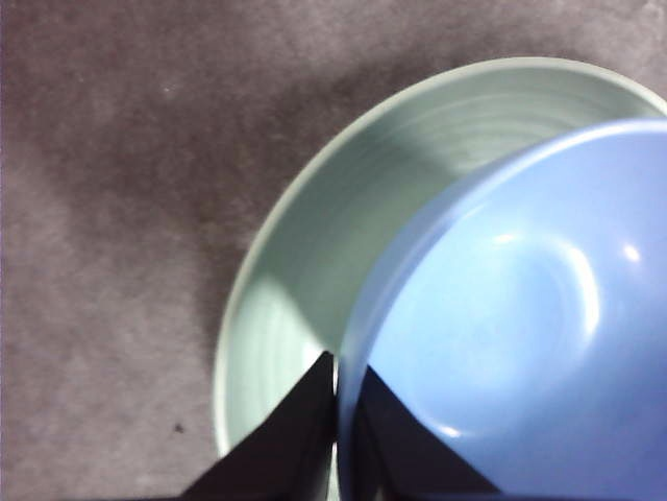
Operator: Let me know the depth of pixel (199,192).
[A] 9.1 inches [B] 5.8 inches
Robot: B
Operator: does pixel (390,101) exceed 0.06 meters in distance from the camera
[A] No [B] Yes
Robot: B
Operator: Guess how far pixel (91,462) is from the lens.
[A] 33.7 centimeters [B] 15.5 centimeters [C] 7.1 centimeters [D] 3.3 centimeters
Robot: B
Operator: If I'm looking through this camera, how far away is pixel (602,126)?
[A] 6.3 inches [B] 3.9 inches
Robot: B
